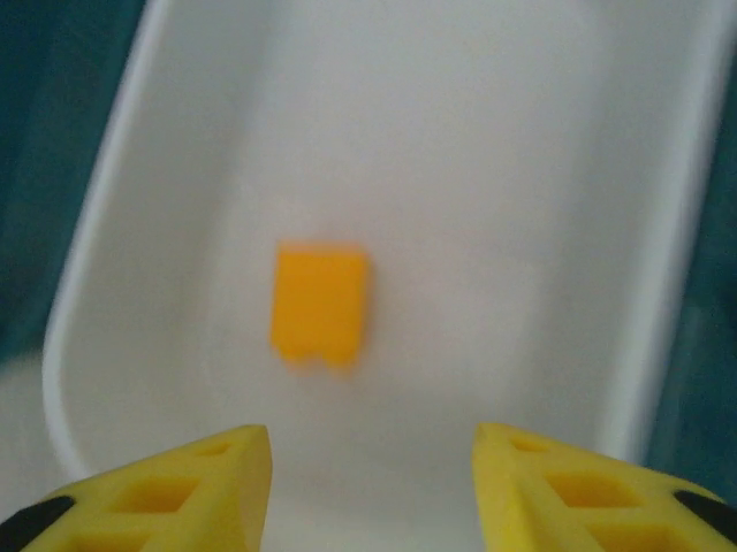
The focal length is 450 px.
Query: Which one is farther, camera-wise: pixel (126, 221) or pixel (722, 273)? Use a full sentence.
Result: Between pixel (126, 221) and pixel (722, 273), the one lying at greater depth is pixel (722, 273).
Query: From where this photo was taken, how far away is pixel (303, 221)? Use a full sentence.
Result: Along the camera's viewing axis, pixel (303, 221) is 194 millimetres out.
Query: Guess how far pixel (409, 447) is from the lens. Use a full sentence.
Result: Pixel (409, 447) lies at roughly 181 millimetres from the camera.
